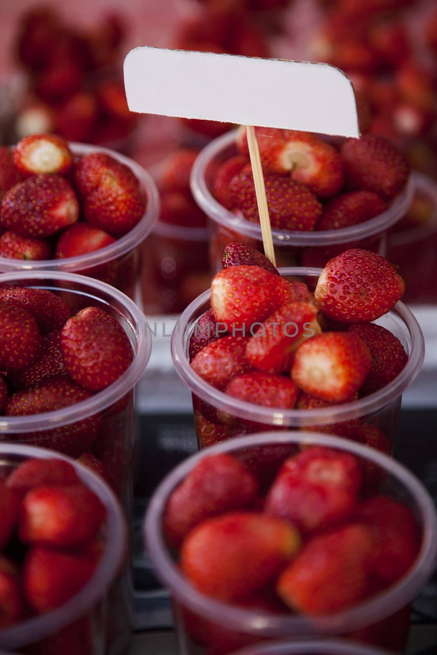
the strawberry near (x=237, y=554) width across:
26 mm
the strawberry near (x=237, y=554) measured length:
37 mm
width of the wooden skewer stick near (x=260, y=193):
3 mm
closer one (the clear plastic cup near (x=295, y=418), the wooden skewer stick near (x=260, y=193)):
the clear plastic cup
